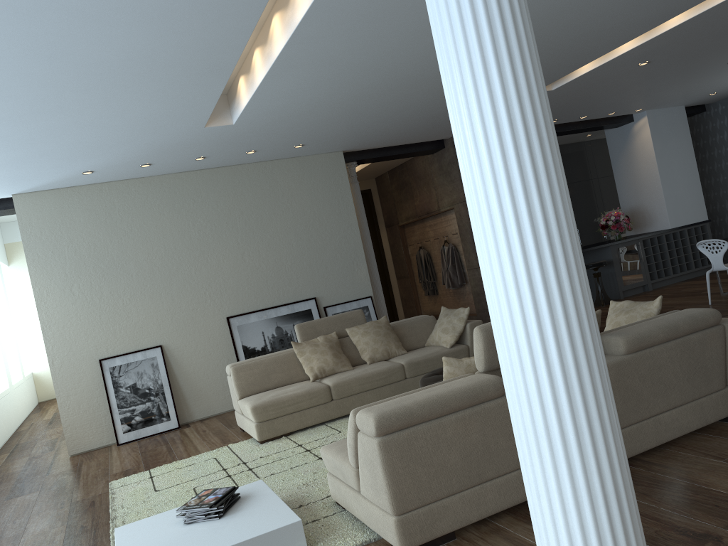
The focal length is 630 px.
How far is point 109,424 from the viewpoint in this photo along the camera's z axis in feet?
23.7

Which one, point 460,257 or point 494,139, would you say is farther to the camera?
point 460,257

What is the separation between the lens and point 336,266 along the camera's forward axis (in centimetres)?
841

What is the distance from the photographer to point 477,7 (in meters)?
1.00

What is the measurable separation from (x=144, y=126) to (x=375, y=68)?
2089 millimetres

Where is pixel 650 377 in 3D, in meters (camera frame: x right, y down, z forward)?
(1.62, 0.59, 3.57)

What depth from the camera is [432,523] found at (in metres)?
2.99

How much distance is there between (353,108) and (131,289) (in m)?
3.37

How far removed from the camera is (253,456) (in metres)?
5.31

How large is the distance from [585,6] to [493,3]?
4453 mm

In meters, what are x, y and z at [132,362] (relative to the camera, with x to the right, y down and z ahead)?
(-2.69, 1.04, 7.33)

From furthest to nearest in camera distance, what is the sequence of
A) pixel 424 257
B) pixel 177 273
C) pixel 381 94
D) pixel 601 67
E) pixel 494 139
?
pixel 424 257 → pixel 177 273 → pixel 601 67 → pixel 381 94 → pixel 494 139

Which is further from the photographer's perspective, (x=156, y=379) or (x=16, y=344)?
(x=16, y=344)

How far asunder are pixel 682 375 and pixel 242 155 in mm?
5462

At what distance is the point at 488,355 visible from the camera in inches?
134

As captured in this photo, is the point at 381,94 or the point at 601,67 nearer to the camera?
the point at 381,94

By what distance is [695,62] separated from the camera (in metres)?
7.74

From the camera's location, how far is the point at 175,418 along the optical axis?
7340 mm

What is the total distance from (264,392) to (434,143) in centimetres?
495

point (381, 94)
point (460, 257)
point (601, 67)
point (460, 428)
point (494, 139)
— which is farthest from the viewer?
point (460, 257)

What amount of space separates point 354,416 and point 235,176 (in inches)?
213

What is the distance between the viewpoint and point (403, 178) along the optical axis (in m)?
10.9

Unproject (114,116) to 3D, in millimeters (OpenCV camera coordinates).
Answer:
(-2010, -1265, 5086)
